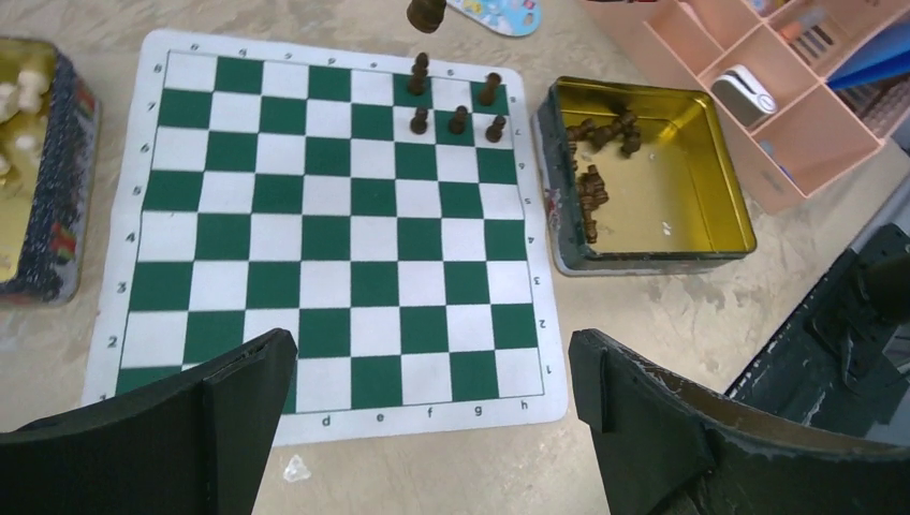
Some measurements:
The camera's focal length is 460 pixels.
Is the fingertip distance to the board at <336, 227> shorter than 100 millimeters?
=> No
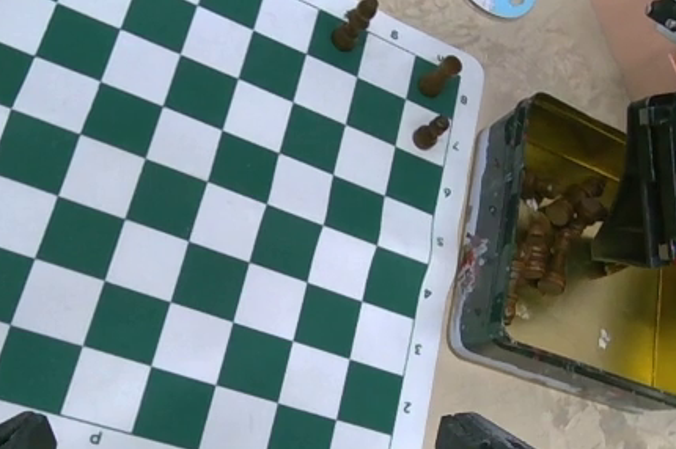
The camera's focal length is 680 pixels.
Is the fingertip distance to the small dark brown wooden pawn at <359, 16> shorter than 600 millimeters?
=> Yes
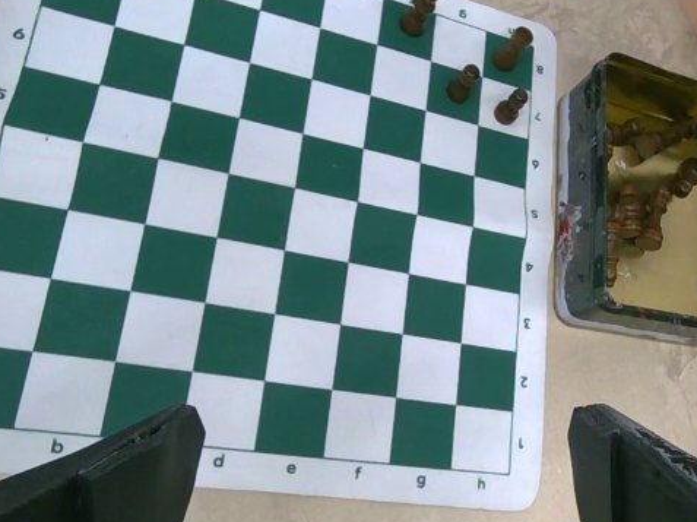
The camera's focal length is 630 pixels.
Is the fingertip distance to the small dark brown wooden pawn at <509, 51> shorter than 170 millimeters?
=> No
